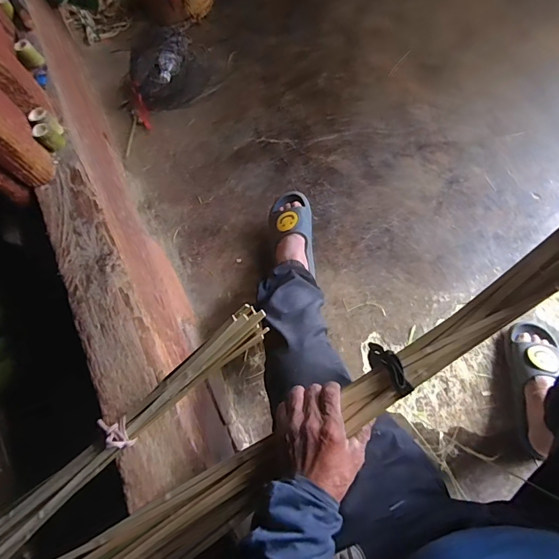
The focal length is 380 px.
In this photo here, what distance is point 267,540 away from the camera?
0.38m

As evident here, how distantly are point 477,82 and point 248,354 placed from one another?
1.06 meters

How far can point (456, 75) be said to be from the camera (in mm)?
1150

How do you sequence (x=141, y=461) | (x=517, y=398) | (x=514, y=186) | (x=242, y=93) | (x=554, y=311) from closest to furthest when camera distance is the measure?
1. (x=141, y=461)
2. (x=517, y=398)
3. (x=554, y=311)
4. (x=514, y=186)
5. (x=242, y=93)

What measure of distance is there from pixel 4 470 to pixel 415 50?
5.266 ft

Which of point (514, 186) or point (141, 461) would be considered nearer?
point (141, 461)

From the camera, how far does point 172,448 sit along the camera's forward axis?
56.1 centimetres

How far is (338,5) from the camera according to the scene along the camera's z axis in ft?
4.58

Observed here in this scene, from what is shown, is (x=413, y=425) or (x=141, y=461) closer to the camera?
(x=141, y=461)

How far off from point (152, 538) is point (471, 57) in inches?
57.54

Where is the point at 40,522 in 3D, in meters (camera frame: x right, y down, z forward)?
(-0.342, 0.346, 0.590)

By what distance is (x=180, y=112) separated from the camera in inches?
46.99

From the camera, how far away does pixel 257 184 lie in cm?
107.5

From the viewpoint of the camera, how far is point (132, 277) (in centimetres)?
67.9

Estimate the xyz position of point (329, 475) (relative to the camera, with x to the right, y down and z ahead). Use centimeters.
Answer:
(5.2, 20.0, 40.3)

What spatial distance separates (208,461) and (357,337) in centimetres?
44.0

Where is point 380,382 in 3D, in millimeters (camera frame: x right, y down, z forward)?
(116, 116, 436)

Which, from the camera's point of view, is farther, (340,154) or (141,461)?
(340,154)

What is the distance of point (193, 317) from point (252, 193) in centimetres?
39.5

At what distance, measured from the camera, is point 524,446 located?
732mm

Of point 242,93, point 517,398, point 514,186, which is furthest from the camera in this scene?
point 242,93

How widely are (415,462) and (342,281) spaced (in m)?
0.49

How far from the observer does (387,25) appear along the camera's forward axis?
4.232 feet
